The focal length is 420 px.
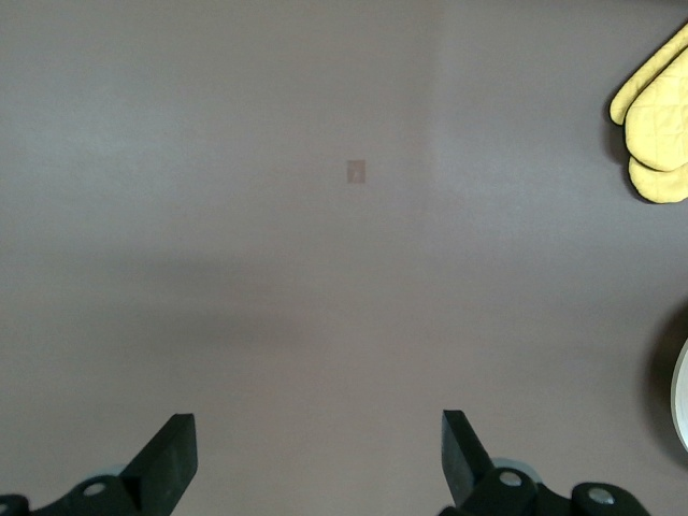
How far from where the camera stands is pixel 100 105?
0.540m

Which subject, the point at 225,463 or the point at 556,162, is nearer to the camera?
the point at 556,162

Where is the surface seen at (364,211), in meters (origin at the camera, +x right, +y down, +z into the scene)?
(0.023, -0.068, 0.548)

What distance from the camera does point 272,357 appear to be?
57.4 centimetres

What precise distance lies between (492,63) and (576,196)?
202 millimetres

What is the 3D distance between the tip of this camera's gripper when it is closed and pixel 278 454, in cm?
48.3

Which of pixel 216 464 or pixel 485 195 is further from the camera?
pixel 216 464

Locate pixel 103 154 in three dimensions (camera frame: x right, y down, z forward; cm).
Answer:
(-32.3, -14.4, 54.7)

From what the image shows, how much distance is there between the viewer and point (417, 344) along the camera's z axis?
1.861 ft

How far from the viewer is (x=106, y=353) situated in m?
0.578

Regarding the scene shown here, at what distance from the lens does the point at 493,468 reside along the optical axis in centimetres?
11.4

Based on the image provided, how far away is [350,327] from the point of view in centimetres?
56.6

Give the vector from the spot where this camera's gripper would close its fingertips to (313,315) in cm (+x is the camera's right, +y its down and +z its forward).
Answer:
(-3.6, 0.9, 40.1)

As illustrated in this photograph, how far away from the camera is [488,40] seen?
52.1 centimetres

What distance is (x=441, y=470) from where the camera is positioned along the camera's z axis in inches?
23.15

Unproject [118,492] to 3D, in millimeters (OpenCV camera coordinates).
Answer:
(-57, 57, 102)

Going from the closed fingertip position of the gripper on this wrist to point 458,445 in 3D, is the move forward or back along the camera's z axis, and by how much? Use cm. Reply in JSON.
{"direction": "back", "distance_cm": 4.1}

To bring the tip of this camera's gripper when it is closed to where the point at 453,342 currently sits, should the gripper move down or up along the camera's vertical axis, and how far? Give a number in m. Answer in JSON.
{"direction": "down", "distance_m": 0.046}

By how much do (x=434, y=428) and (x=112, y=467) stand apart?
0.467m

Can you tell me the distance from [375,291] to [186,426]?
1.397 feet

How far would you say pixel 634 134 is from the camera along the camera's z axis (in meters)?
0.499

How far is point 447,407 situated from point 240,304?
0.320 meters

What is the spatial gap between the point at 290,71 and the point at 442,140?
0.213 m

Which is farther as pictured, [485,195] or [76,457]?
[76,457]

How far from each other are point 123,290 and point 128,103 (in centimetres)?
24.9
